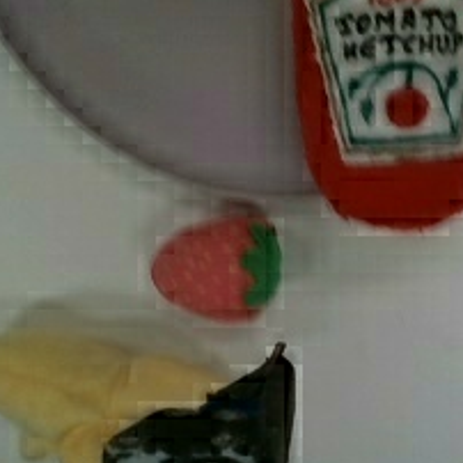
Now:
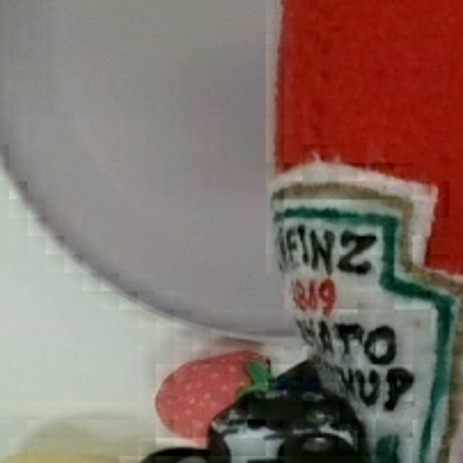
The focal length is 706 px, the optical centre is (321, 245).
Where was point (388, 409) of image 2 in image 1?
moved
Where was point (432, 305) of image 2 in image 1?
moved
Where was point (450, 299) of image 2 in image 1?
moved
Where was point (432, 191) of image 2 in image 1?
out of view
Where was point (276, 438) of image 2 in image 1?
on the gripper
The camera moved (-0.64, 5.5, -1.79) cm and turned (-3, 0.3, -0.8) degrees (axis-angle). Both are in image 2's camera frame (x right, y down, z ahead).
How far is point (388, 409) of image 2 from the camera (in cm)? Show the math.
In image 1: it moved, so can't triangulate
Estimated depth: about 12.0 cm
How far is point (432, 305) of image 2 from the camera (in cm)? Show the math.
In image 1: it moved, so can't triangulate
Estimated depth: about 11.9 cm
